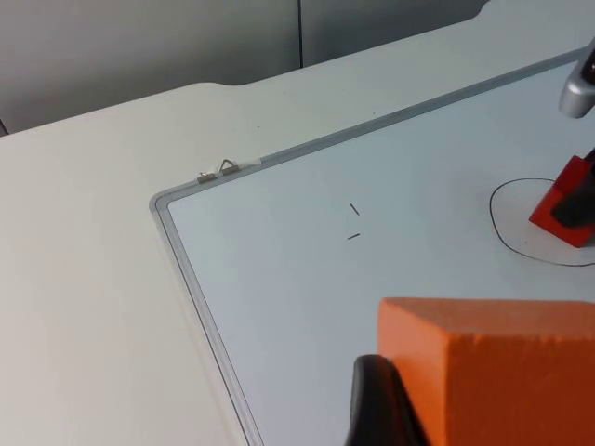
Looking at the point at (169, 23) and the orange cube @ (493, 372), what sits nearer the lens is the orange cube @ (493, 372).
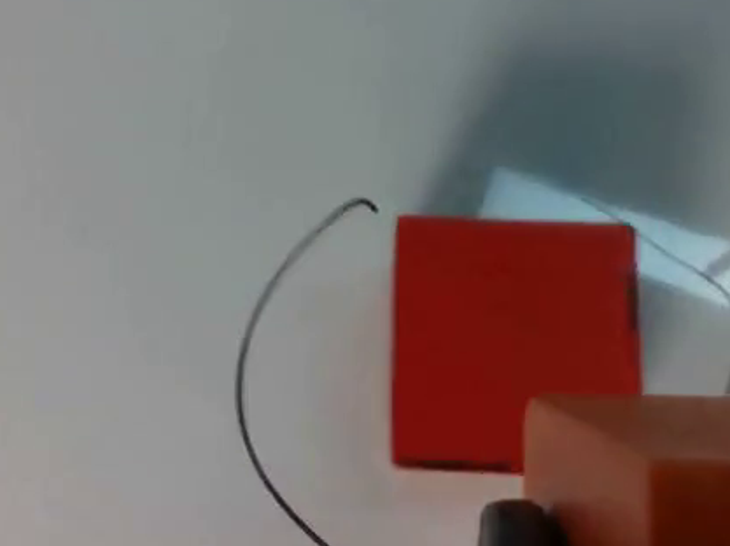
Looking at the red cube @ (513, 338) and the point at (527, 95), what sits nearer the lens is the red cube @ (513, 338).
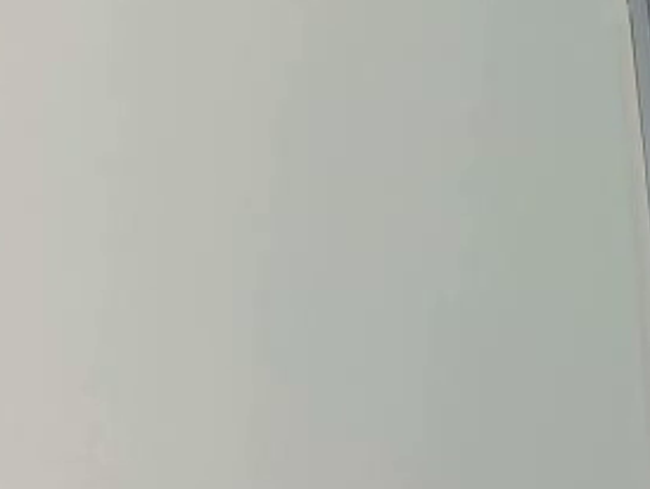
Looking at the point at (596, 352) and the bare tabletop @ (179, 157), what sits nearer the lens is the point at (596, 352).
